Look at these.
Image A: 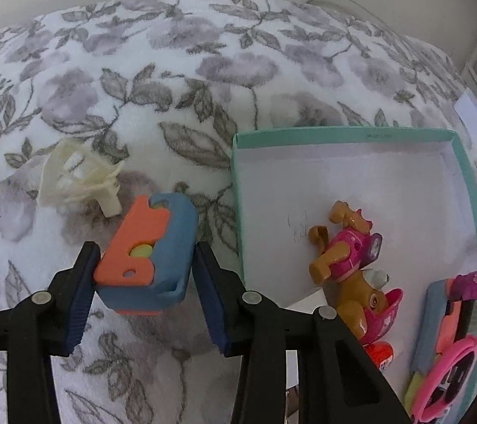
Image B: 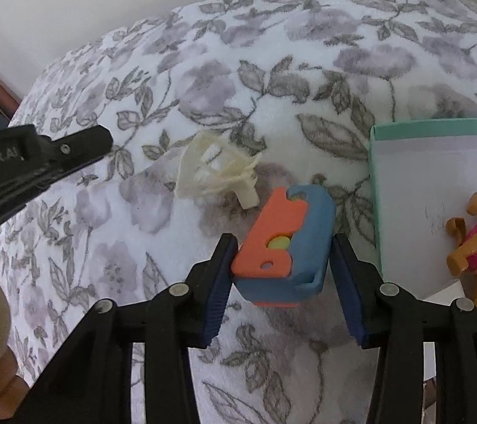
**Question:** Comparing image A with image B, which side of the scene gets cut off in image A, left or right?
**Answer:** left

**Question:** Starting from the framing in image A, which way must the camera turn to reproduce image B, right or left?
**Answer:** left

